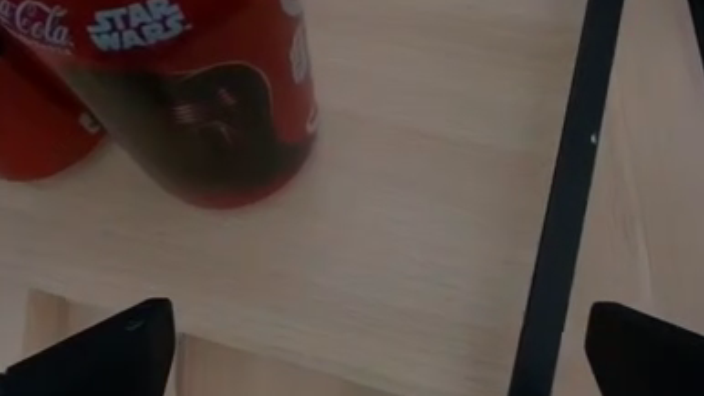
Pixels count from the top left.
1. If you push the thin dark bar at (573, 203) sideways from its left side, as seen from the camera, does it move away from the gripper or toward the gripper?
Away from the gripper.
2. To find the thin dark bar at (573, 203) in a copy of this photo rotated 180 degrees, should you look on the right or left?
Left.
